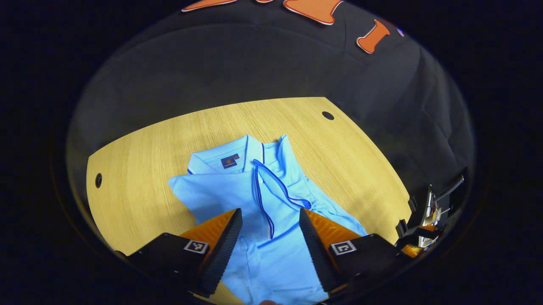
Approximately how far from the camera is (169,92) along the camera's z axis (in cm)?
22.5

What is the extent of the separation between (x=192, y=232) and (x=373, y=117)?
701mm

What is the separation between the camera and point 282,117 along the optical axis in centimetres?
39.2

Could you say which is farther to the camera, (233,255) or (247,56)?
(247,56)

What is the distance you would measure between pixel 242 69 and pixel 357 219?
1.645ft

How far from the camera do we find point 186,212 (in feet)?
0.630

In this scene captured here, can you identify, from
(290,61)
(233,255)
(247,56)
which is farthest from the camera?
(290,61)

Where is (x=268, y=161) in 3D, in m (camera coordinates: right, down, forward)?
(-0.005, 0.014, 0.281)

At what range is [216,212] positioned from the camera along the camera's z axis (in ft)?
0.652

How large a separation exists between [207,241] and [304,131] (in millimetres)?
367

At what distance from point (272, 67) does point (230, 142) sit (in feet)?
0.841

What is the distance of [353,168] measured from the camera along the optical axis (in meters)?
0.330

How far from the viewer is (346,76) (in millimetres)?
391

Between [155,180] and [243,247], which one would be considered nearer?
[243,247]

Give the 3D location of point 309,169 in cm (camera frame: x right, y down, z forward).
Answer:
(9.0, 3.8, 29.9)

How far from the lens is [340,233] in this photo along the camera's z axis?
0.082 meters

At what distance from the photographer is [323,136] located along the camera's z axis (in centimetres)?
38.0

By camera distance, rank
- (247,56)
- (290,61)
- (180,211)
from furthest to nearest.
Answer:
1. (290,61)
2. (247,56)
3. (180,211)

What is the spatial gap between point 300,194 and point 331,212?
3.36 inches

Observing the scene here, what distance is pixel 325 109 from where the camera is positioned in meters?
0.484

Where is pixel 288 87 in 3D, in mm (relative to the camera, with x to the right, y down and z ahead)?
(61, -263, 405)

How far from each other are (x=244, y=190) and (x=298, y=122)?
0.276 meters
